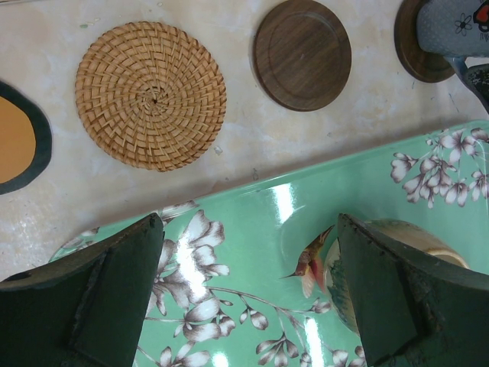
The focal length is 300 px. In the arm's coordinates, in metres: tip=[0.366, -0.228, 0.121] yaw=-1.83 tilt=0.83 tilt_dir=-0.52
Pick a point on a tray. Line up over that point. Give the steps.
Tray: pixel (243, 236)
Where the gripper would land: (219, 199)
Error right in the picture ~ 0.021 m
Error up in the picture ~ -0.034 m
Picture right, in the arm's axes = (cos(yaw), sin(yaw)) = (cos(-1.83), sin(-1.83)) = (-0.256, -0.967)
Picture up, in the arm's axes = (-sin(yaw), cos(yaw)) = (0.967, -0.256)
Move = error right * picture right + error up * picture up = 0.021 * (-0.256, -0.967) + (-0.034) * (0.967, -0.256) = (-0.038, -0.012) m
Target = tip + move = (0.366, -0.228) + (-0.038, -0.012) = (0.328, -0.240) m
Distance to move = sqrt((-0.038)**2 + (-0.012)**2) = 0.040 m
Lined up before the move (within 0.02 m)? 0.040 >= 0.02, so no
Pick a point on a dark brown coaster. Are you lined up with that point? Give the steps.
Dark brown coaster: pixel (301, 47)
Where the gripper would land: (219, 199)
Error right in the picture ~ 0.070 m
Error up in the picture ~ 0.124 m
Picture right, in the arm's axes = (cos(yaw), sin(yaw)) = (cos(-1.83), sin(-1.83)) = (-0.256, -0.967)
Picture up, in the arm's axes = (-sin(yaw), cos(yaw)) = (0.967, -0.256)
Move = error right * picture right + error up * picture up = 0.070 * (-0.256, -0.967) + 0.124 * (0.967, -0.256) = (0.102, -0.099) m
Target = tip + move = (0.366, -0.228) + (0.102, -0.099) = (0.468, -0.327) m
Distance to move = sqrt(0.102**2 + (-0.099)**2) = 0.142 m
Lined up (within 0.02 m)? 0.142 >= 0.02, so no
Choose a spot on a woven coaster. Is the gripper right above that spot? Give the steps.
Woven coaster: pixel (150, 86)
Where the gripper would land: (219, 199)
Error right in the picture ~ -0.051 m
Error up in the picture ~ 0.086 m
Picture right, in the arm's axes = (cos(yaw), sin(yaw)) = (cos(-1.83), sin(-1.83)) = (-0.256, -0.967)
Picture up, in the arm's axes = (-sin(yaw), cos(yaw)) = (0.967, -0.256)
Move = error right * picture right + error up * picture up = -0.051 * (-0.256, -0.967) + 0.086 * (0.967, -0.256) = (0.096, 0.027) m
Target = tip + move = (0.366, -0.228) + (0.096, 0.027) = (0.462, -0.201) m
Distance to move = sqrt(0.096**2 + 0.027**2) = 0.100 m
Lined up (within 0.02 m)? 0.100 >= 0.02, so no
